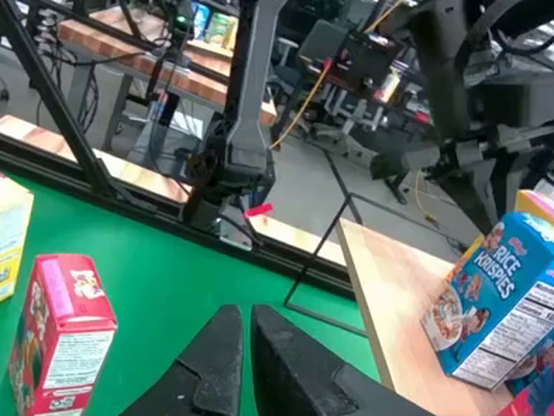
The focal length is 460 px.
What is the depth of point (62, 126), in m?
0.599
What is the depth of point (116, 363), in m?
0.437
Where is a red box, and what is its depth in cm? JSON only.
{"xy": [68, 322], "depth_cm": 28.8}
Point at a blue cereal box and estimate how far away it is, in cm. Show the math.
Pixel: (529, 275)
Edges: (466, 263), (541, 339)
Size in pixels = sqrt((541 - 466)^2 + (339 - 263)^2) = 107 px
Real size ≈ 8.2 cm
Depth = focal length * real size / size in pixels = 460 * 8.2 / 107 = 35.3 cm
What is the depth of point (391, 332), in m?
0.383
